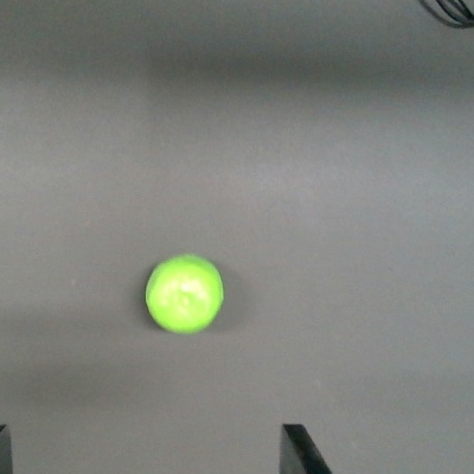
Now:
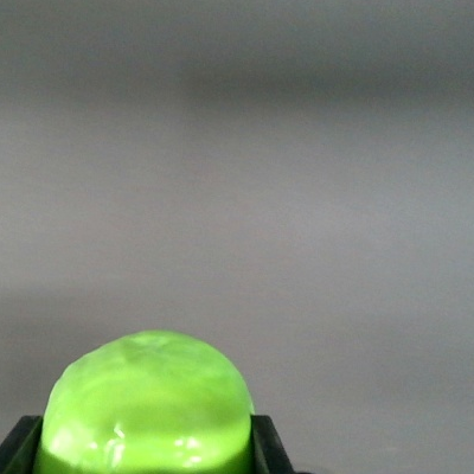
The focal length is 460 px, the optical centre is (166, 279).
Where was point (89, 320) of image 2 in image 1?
[62, 261]
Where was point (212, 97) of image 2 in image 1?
[170, 78]
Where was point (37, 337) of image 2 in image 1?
[18, 274]
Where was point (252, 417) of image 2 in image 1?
on the gripper
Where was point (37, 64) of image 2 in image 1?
[27, 46]
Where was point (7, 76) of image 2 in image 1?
[2, 54]
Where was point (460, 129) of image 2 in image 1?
[375, 113]
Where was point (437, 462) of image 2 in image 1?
[355, 397]
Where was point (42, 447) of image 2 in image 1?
moved
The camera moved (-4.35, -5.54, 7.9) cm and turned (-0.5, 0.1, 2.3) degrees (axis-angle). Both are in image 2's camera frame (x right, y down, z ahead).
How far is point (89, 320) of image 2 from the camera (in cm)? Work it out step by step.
Match in image 1: (62, 261)
Lens distortion: small
Corrected for the turn = (62, 261) rotated by (0.5, -0.1, -2.3) degrees = (60, 261)
Parallax in y = 261 - 320 = -59 px
Pixels from centre = 261 - 279 = -18 px
Depth = (focal length · move down - pixels from centre · move ahead) / parallax = (460 · (-5.54) - (-18) · 7.9) / (-59) = (-2548.4 - (-142.2)) / (-59) = -2406.2 / (-59) = 40.8 cm
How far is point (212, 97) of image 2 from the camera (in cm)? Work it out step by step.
Match in image 1: (170, 78)
Lens distortion: small
Corrected for the turn = (170, 78) rotated by (0.5, -0.1, -2.3) degrees = (161, 73)
Parallax in x = 161 - 212 = -51 px
Pixels from centre = 161 - 166 = -5 px
Depth = (focal length · move right - pixels from centre · move ahead) / parallax = (460 · (-4.35) - (-5) · 7.9) / (-51) = (-2001 - (-39.5)) / (-51) = -1961.5 / (-51) = 38.5 cm
